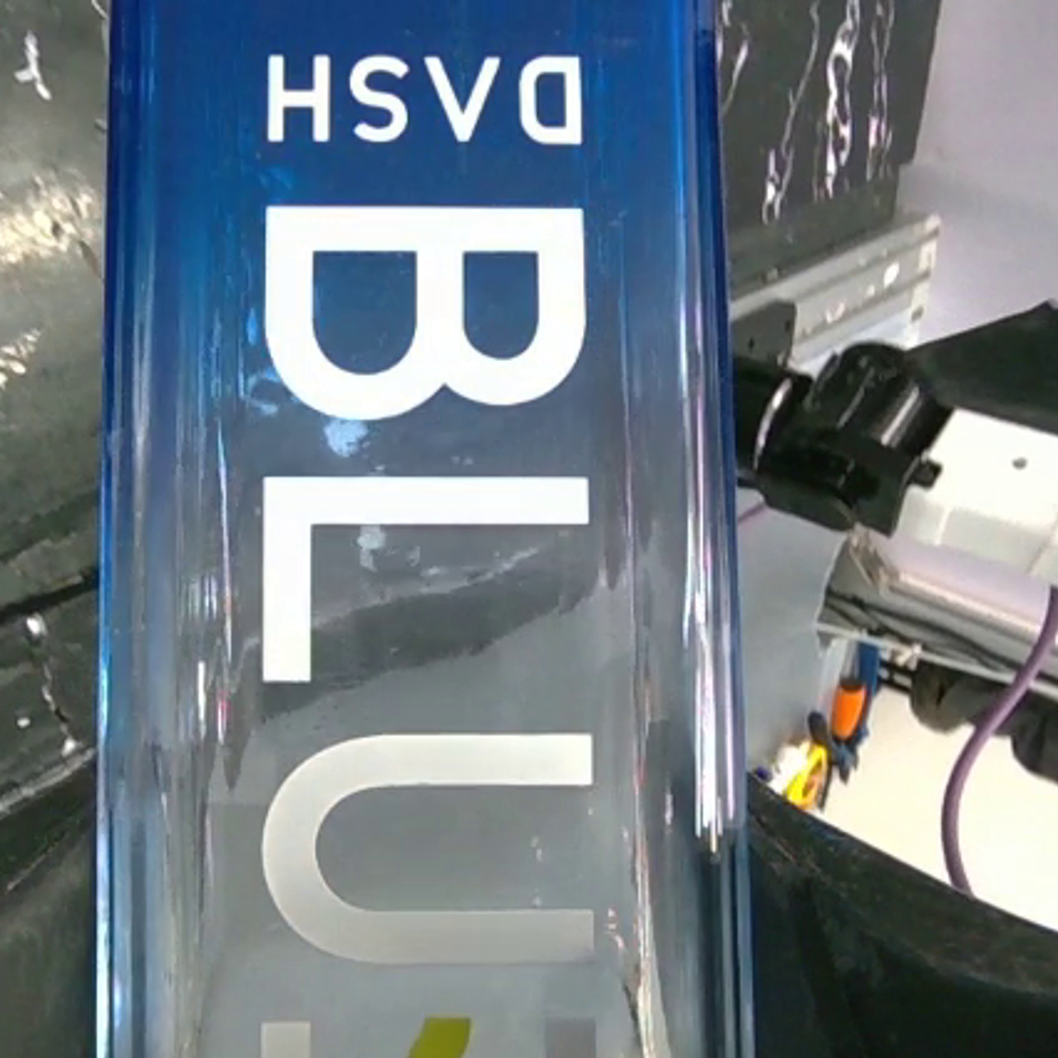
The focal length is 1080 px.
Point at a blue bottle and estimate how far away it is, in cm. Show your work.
Position in the image: (425, 813)
Endpoints: (105, 596), (733, 596)
Apparent size = 733 - 105 = 628 px
True size ≈ 5.6 cm
Depth = focal length × true size / apparent size = 1080 × 5.6 / 628 = 9.6 cm
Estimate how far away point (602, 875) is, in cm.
9.4
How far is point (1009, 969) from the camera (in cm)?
6.2
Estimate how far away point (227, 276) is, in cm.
9.6
